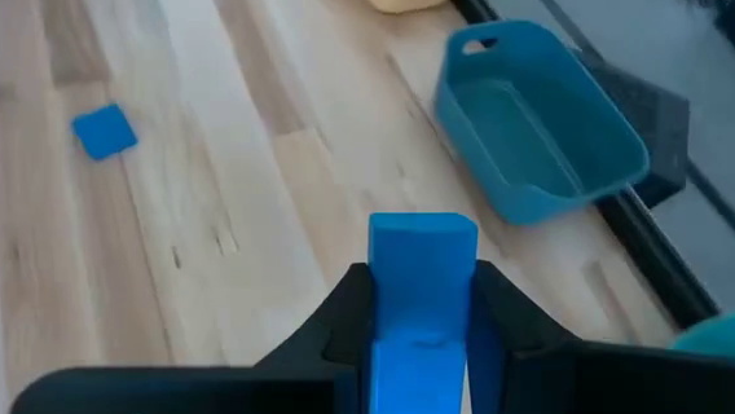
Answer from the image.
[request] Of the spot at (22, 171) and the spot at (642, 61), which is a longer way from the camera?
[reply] the spot at (642, 61)
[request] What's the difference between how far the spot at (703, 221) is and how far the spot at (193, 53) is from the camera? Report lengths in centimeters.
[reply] about 118.1 cm
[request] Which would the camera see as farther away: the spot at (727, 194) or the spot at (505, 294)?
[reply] the spot at (727, 194)
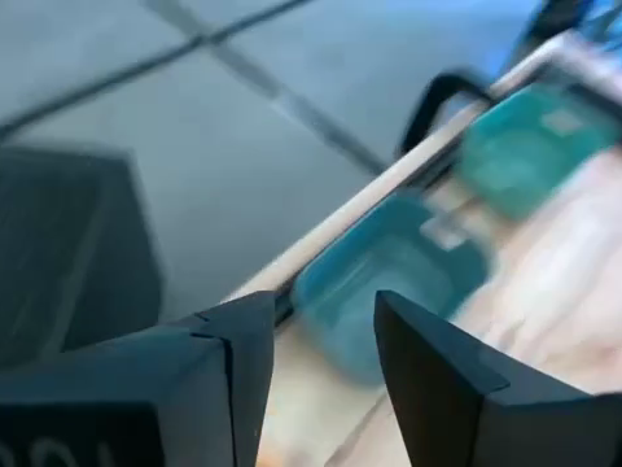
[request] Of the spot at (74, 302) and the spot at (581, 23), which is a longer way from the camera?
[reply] the spot at (581, 23)
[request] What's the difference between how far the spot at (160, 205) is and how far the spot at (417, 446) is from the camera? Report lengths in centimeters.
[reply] about 131.6 cm
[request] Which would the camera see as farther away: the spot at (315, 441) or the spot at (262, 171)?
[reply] the spot at (262, 171)
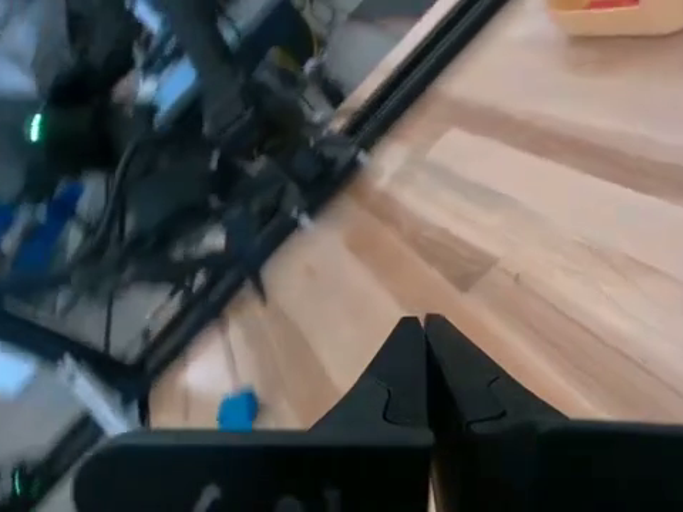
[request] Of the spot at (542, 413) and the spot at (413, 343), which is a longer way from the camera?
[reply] the spot at (413, 343)
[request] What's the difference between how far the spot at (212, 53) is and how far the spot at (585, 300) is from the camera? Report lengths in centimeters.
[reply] about 21.4 cm
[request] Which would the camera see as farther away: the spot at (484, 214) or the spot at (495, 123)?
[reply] the spot at (495, 123)
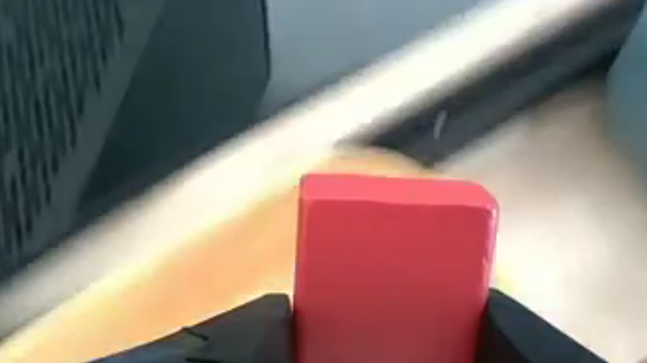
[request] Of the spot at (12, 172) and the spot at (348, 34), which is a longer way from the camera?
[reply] the spot at (348, 34)
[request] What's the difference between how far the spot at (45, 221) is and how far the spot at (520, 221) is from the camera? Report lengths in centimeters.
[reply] about 27.2 cm
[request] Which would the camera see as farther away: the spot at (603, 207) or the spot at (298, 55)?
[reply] the spot at (298, 55)
